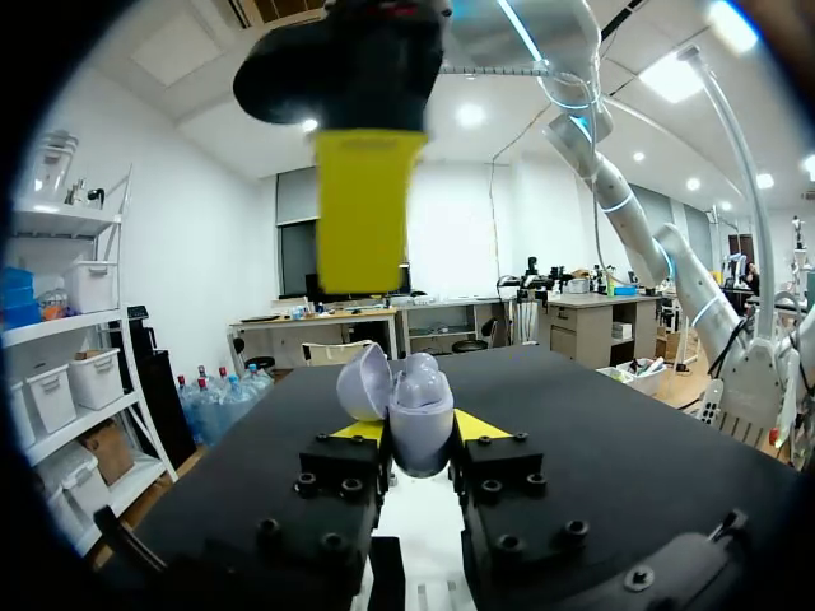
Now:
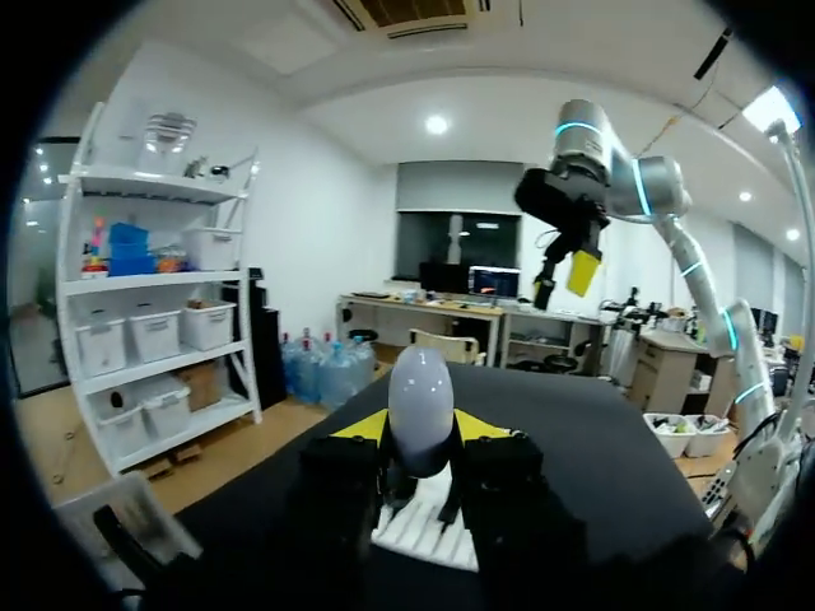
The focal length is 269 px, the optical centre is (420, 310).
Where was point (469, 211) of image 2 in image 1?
hidden
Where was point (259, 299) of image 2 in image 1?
[146, 341]
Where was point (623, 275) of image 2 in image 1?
[516, 250]
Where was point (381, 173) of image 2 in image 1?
[259, 188]
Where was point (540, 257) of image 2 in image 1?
[428, 247]
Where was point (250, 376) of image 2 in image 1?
[152, 431]
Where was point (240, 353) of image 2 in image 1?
[136, 406]
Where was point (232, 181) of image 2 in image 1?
[108, 206]
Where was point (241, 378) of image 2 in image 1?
[146, 435]
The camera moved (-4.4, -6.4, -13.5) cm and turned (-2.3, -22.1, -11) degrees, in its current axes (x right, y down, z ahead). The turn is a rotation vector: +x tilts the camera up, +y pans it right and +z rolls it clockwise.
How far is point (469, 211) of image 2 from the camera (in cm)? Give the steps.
Match in image 1: hidden, so can't triangulate
Depth ≈ 293.0 cm
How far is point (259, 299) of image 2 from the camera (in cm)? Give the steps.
Match in image 1: (146, 341)
Lens distortion: too large to triangulate
Depth ≈ 158.3 cm
